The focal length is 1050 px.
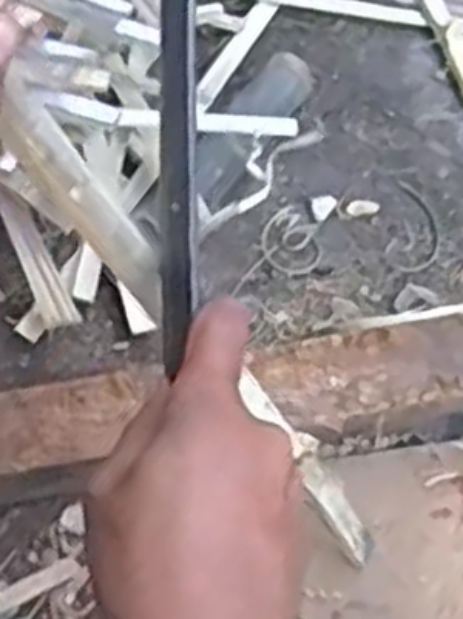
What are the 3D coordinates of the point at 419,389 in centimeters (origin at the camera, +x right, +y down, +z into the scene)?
(13.0, 5.6, 74.7)

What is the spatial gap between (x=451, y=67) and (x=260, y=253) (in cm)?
26.7

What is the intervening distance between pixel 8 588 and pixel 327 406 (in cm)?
25.6

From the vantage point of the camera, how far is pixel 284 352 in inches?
30.32

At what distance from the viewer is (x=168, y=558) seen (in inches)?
13.33

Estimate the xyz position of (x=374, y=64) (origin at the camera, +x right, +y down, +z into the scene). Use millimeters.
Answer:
(136, -236, 1020)

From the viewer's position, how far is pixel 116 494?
14.22 inches

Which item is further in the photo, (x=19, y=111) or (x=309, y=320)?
(x=309, y=320)

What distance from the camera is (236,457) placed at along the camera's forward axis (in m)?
0.360

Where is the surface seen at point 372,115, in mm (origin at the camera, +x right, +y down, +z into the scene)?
(129, -179, 978)

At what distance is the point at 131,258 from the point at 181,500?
0.379 ft

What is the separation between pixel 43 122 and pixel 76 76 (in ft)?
1.417

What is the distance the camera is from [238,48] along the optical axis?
100.9 cm

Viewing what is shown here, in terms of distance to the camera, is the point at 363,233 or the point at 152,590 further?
the point at 363,233

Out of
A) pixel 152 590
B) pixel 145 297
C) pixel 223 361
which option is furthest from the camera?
pixel 145 297

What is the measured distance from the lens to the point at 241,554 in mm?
344

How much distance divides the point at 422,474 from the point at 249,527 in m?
0.420

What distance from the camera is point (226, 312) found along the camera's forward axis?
1.289 ft

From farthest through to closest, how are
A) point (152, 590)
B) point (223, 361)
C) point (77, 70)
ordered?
point (77, 70) → point (223, 361) → point (152, 590)

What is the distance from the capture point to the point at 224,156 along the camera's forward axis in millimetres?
864

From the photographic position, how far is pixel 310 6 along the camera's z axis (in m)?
1.050

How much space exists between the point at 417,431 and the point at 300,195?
24.5 cm

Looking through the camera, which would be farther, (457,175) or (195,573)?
(457,175)
